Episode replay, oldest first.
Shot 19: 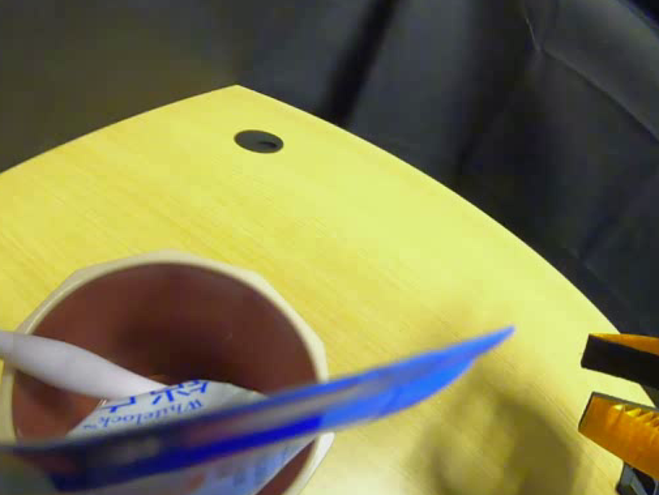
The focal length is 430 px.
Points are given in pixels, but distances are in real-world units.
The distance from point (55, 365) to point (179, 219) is 0.271 m.
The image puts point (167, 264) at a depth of 0.099 m.
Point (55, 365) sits 0.077 m from the camera.
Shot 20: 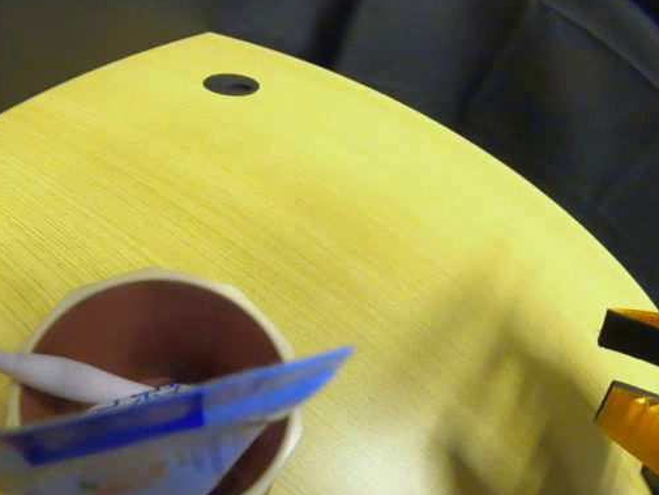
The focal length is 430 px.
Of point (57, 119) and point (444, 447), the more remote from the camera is point (57, 119).
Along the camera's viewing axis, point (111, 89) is 0.357 m out.
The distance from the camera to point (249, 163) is 0.335 m.
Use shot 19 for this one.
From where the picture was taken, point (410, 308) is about 0.362 m away.
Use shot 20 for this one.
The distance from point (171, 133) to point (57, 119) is 0.111 m.
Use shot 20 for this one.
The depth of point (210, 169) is 0.318 m.
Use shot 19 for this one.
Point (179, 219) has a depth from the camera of 0.335 m.
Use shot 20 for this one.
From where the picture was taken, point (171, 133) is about 0.334 m away.
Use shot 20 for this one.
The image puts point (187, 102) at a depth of 0.372 m.
